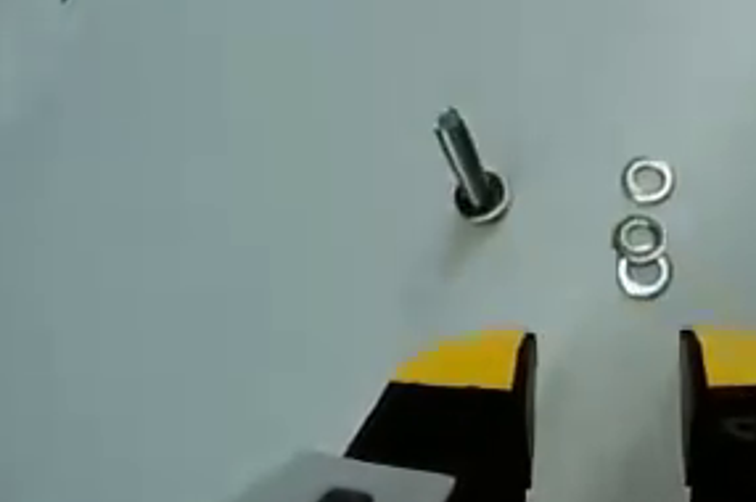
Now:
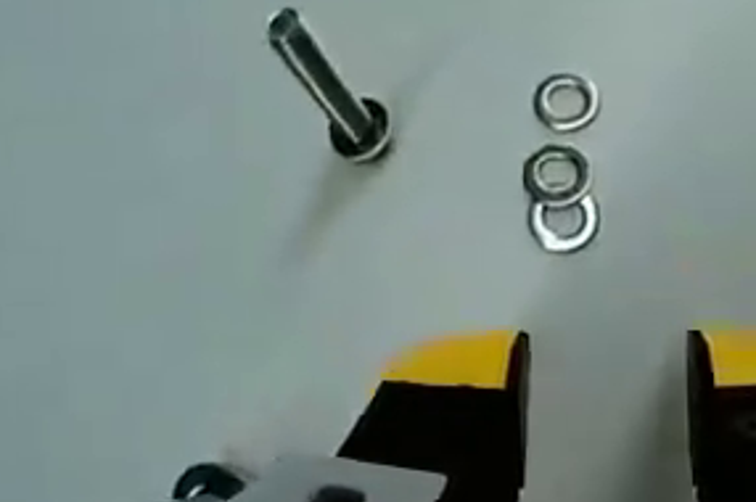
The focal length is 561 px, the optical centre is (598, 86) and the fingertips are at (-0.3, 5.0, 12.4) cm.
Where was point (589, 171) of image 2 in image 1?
[664, 236]
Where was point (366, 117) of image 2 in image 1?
[487, 186]
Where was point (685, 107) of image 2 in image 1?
[741, 184]
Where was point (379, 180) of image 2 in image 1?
[495, 238]
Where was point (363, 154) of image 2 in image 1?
[481, 216]
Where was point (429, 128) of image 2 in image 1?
[534, 195]
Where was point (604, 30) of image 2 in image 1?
[676, 119]
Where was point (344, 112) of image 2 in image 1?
[474, 182]
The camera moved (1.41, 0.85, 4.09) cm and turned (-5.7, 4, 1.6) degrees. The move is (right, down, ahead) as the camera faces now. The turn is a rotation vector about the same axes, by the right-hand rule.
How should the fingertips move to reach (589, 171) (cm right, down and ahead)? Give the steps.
Same point in image 1: (664, 236)
Lens distortion: too large to triangulate
Depth by eye ≈ 15.8 cm
Right of the camera = (x - centre x) * depth / focal length = (589 - 598) * 15.8 / 561 = -0.3 cm
Down from the camera = (y - centre y) * depth / focal length = (171 - 86) * 15.8 / 561 = 2.4 cm
From the fingertips = (right, down, depth) - fingertips = (-0.3, 2.4, 15.8) - (-0.3, 5.0, 12.4) = (0.0, -2.6, 3.4) cm
Between the fingers? no
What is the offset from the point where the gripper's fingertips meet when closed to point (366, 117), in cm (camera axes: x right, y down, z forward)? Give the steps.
Same point in image 1: (487, 186)
Lens distortion: too large to triangulate
Depth by eye ≈ 14.7 cm
Right of the camera ≈ -6.5 cm
Down from the camera ≈ 0.9 cm
From the fingertips = (right, down, depth) - fingertips = (-6.5, 0.9, 14.7) - (-0.3, 5.0, 12.4) = (-6.2, -4.1, 2.3) cm
Between the fingers? no
